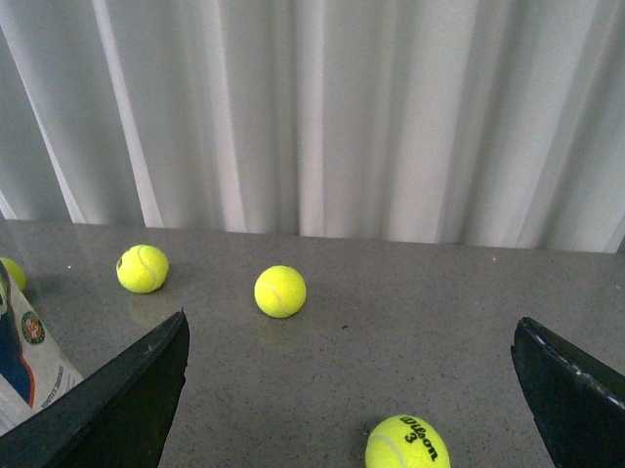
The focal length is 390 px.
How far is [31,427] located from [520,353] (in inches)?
4.05

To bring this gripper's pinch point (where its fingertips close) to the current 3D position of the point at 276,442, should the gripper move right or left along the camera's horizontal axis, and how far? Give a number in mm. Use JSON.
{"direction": "left", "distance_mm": 42}

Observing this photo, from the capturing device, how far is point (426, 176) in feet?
2.09

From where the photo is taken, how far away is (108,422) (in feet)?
0.22

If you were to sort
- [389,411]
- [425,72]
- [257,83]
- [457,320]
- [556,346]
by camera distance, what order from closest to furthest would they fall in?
[556,346]
[389,411]
[457,320]
[425,72]
[257,83]

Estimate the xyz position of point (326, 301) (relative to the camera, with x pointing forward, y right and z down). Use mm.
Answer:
(551, 19, 89)

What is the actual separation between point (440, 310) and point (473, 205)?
0.826 ft

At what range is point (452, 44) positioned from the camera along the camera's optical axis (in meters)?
0.52

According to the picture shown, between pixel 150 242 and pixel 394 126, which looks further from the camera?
pixel 150 242

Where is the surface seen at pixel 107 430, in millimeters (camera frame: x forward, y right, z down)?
(68, -36, 34)

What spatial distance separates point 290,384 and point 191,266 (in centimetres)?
28.5

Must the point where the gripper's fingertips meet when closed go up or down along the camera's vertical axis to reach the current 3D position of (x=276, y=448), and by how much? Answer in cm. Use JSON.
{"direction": "down", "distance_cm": 17.4}

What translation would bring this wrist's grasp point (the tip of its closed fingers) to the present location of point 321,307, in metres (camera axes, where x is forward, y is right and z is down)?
(0.438, 0.004, 0.073)

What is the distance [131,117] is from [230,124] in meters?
0.16

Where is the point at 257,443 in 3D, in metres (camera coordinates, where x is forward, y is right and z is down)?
(0.367, -0.053, 0.195)

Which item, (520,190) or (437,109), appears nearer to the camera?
(437,109)

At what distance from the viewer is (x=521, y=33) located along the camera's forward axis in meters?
0.54

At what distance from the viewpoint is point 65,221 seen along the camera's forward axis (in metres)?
0.78

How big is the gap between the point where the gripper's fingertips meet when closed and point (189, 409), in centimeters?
36.1

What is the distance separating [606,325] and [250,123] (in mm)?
587

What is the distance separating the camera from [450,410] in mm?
398

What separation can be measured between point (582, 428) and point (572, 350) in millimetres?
15

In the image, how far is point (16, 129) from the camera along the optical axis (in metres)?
0.69

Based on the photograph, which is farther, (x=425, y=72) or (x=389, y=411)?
(x=425, y=72)

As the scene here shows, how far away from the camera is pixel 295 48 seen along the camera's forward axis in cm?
56.3

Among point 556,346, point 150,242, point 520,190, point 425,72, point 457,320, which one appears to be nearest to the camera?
point 556,346

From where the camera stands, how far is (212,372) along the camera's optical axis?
440 mm
